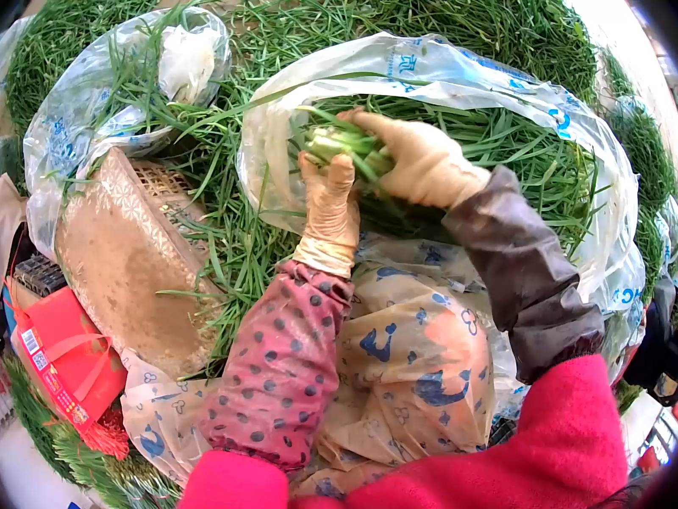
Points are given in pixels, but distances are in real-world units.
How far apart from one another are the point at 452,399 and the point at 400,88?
0.363 m

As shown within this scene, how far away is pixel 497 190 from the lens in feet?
0.618

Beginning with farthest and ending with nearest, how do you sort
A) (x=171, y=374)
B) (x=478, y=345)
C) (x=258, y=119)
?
(x=171, y=374), (x=258, y=119), (x=478, y=345)

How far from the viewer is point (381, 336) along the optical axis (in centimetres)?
26.5

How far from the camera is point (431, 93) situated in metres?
0.266

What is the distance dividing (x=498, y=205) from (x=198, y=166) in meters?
0.605

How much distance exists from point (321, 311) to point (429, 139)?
0.644ft

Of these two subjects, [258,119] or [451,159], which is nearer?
[451,159]

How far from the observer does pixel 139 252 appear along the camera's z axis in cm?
33.3

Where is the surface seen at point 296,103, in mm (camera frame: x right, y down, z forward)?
(-45, -167, 248)

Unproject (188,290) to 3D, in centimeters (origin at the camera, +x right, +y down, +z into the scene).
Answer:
(-23.6, 5.6, 35.6)

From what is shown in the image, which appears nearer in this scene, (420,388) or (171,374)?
(420,388)

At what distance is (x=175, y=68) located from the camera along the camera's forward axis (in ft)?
0.963

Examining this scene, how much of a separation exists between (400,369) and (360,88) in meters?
0.305

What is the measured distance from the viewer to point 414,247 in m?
0.370

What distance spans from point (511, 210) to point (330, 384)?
0.804ft

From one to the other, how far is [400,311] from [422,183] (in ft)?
0.411

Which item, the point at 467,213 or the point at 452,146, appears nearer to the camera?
the point at 467,213

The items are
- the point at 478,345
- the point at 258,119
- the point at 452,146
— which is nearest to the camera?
the point at 478,345

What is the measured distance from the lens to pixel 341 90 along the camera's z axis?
0.255m

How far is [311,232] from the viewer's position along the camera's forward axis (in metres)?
0.259

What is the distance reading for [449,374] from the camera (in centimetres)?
19.9

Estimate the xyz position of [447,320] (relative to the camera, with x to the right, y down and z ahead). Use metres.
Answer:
(0.097, 0.058, 0.213)
